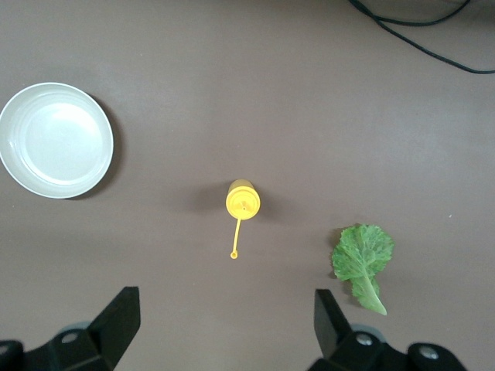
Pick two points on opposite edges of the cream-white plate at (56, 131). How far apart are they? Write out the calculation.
Physical size ≈ 20.0 cm
Edges: (56, 83), (56, 198)
Apparent size = 198 − 83 = 115 px
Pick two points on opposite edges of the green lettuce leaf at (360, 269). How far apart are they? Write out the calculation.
Physical size ≈ 14.2 cm
Edges: (357, 298), (365, 224)
Apparent size = √((365 − 357)² + (298 − 224)²) = 74 px
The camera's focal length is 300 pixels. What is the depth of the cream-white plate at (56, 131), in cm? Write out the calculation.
Distance = focal length × physical size ÷ apparent size = 300 × 20.0 ÷ 115 = 52.2 cm
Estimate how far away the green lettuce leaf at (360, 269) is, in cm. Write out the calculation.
Distance = focal length × physical size ÷ apparent size = 300 × 14.2 ÷ 74 = 57.6 cm
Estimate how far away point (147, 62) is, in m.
0.529
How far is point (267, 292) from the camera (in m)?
0.583
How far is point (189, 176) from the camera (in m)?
0.554
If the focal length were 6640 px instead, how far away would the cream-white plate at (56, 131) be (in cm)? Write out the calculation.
Distance = focal length × physical size ÷ apparent size = 6640 × 20.0 ÷ 115 = 1154.8 cm
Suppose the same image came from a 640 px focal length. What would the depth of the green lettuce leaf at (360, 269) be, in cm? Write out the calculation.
Distance = focal length × physical size ÷ apparent size = 640 × 14.2 ÷ 74 = 122.8 cm
